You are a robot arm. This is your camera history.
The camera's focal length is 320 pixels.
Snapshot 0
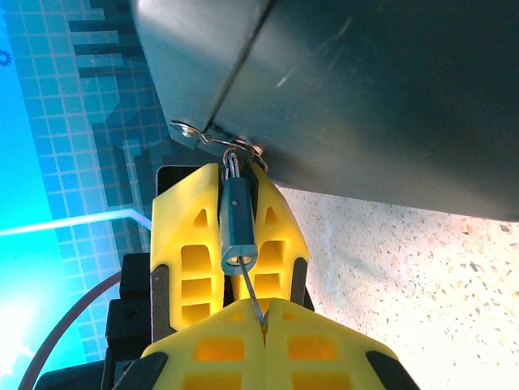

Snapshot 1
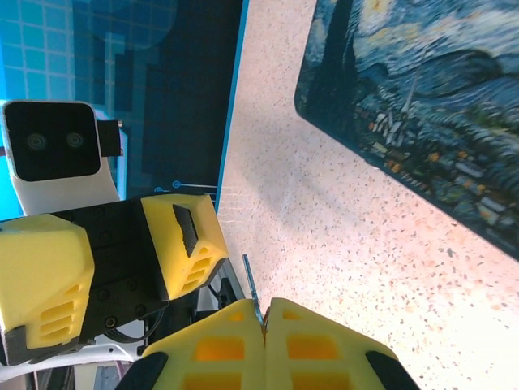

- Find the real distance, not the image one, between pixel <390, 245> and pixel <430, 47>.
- approx. 0.146 m
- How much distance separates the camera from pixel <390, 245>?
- approx. 0.222 m
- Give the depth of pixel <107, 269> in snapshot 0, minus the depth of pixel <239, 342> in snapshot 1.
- 0.619 m
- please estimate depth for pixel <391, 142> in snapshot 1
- approx. 0.123 m
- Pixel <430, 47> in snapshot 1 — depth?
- approx. 0.108 m
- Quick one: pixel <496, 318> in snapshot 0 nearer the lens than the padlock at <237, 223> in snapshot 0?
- nope
